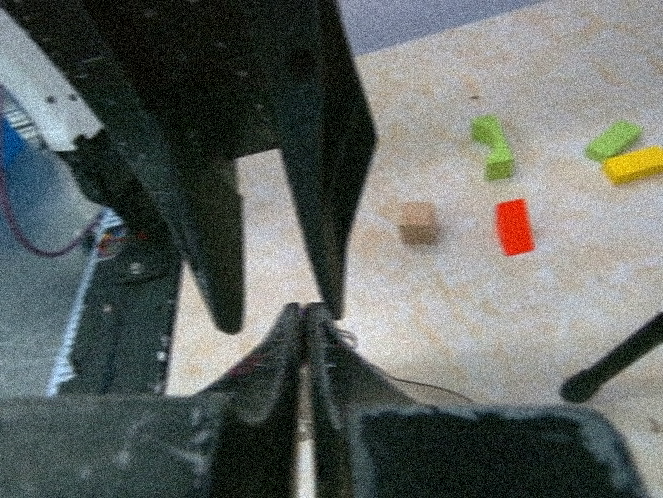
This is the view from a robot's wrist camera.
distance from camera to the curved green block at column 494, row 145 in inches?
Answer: 19.2
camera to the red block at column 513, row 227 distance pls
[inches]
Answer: 16.1
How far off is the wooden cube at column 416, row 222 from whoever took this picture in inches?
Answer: 16.7
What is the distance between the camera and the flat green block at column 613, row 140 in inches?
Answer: 17.6
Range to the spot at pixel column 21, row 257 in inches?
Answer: 23.1
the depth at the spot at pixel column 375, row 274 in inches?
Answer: 17.2
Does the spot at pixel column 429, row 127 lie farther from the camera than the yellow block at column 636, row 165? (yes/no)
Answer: Yes
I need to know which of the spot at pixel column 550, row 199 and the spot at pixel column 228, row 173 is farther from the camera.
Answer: spot at pixel column 550, row 199
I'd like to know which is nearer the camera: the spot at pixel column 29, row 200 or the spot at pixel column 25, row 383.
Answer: spot at pixel column 25, row 383
